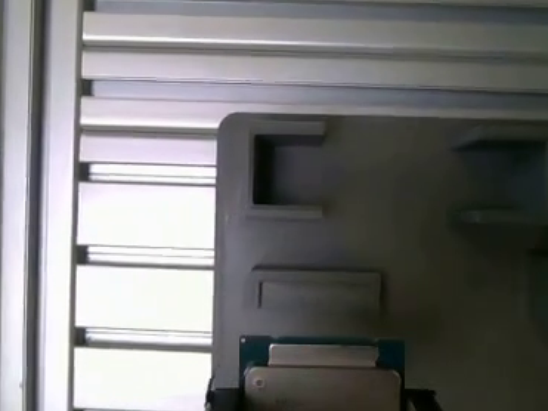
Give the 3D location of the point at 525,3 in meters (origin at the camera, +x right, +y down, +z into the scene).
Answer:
(0.117, -0.094, 0.274)

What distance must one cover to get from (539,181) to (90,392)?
0.225 meters

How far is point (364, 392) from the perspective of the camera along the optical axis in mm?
154

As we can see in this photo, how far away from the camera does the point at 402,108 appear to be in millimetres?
275

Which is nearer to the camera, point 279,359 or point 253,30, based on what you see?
point 279,359

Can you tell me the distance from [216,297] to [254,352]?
11.2cm

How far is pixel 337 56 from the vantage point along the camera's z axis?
277 millimetres

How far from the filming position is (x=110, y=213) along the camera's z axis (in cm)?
27.9

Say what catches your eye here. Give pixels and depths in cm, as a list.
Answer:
- tray (498, 314): 26.6 cm
- table (392, 2): 27.6 cm

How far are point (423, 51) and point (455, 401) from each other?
0.164 meters

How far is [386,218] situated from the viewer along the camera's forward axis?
268 millimetres

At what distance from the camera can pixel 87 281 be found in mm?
279

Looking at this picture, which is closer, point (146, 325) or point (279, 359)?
point (279, 359)

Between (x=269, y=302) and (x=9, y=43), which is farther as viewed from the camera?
(x=9, y=43)

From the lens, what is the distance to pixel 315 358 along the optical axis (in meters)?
0.158

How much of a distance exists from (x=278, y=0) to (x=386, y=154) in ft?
0.289

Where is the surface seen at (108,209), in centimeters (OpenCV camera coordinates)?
(-7.9, 0.2, 27.9)

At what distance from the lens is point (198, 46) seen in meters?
0.280
